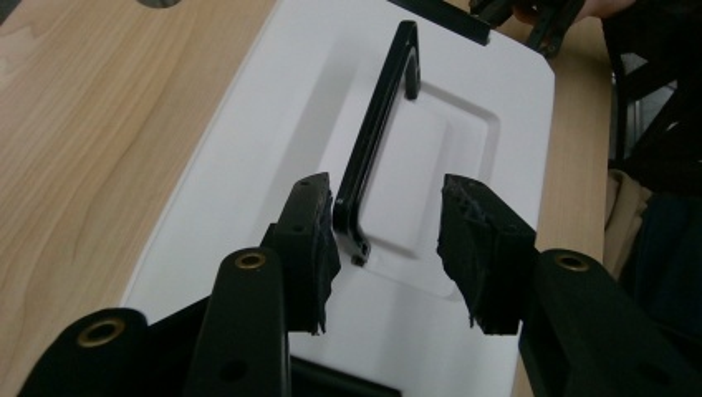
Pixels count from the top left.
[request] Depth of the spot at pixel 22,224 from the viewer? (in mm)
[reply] 267 millimetres
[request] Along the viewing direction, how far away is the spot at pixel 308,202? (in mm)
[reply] 91 millimetres
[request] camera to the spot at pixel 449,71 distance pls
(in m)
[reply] 0.223 metres
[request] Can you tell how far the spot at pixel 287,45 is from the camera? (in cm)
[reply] 20.4 centimetres
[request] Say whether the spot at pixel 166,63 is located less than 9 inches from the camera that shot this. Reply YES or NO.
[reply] NO
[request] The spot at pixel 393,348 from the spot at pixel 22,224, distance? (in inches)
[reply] 11.4 inches
